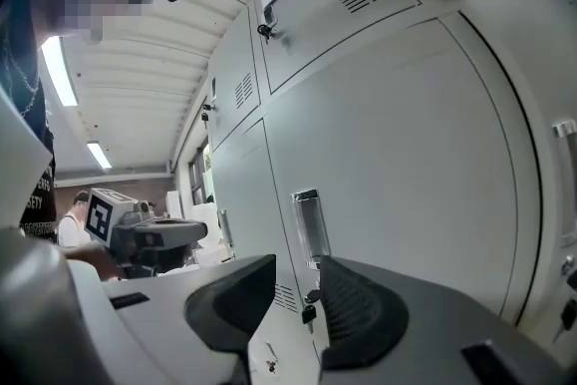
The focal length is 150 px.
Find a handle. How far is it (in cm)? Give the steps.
Location: (309, 224)
Opposite edges: (304, 190), (318, 266)
Size in the image = √((318 - 304)² + (266 - 190)²) = 77 px
Real size ≈ 10.8 cm
Depth = focal length · real size / size in the image = 150 · 10.8 / 77 = 21.0 cm
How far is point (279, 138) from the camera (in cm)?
23.3
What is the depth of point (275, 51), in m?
0.230
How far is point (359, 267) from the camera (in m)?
0.084
